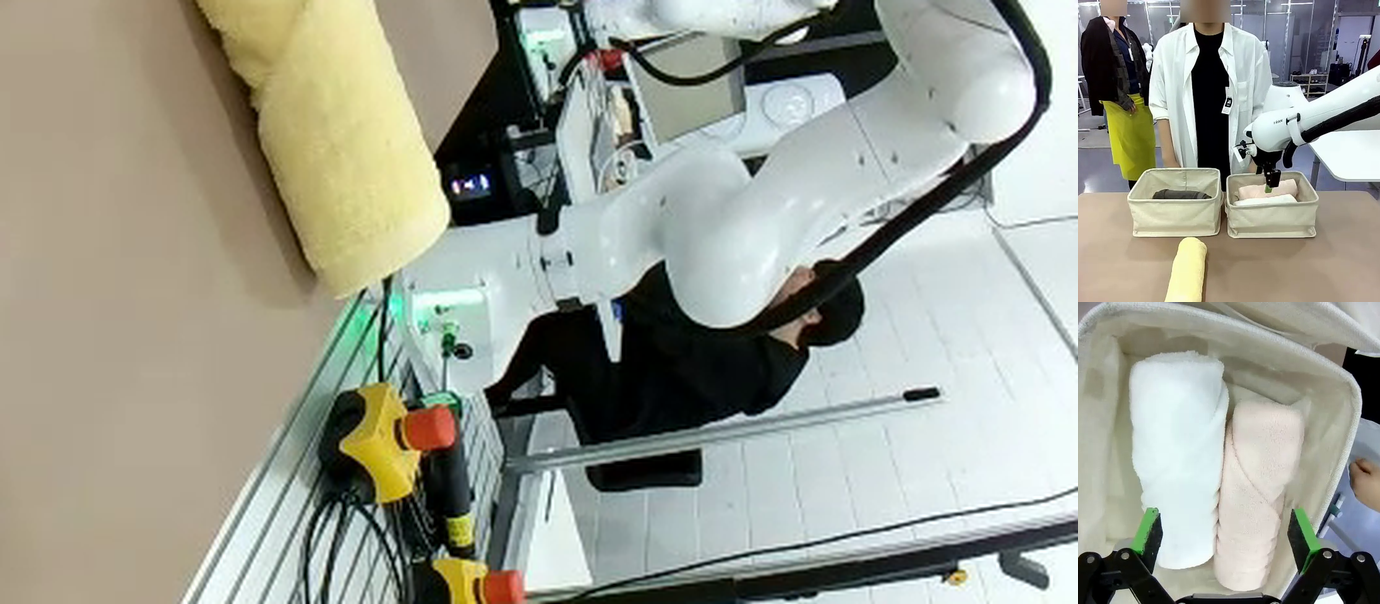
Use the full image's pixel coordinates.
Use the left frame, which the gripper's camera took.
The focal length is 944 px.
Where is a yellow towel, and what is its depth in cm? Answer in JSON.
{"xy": [306, 48], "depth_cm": 40.8}
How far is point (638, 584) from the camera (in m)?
0.75
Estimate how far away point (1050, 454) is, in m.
2.58
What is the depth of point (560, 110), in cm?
223.2
